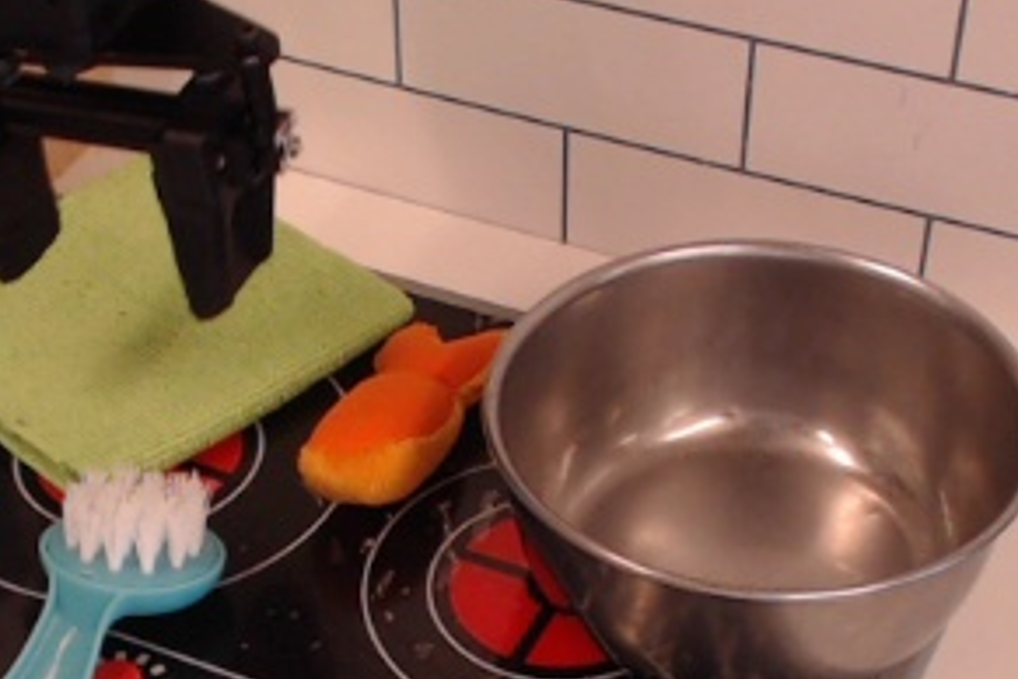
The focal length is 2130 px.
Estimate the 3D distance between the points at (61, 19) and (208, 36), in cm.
3.0
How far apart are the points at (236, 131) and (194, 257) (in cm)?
3.1
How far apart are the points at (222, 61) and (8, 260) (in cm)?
9.6
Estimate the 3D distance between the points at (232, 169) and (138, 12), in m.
0.038
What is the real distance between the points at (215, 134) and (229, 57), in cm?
1.7
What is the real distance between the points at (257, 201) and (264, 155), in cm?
3.0
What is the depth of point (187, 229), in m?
0.453
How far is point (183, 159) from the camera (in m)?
0.439
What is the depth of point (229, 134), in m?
0.443
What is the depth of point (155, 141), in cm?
44.2
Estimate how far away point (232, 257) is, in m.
0.474
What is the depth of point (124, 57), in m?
0.434
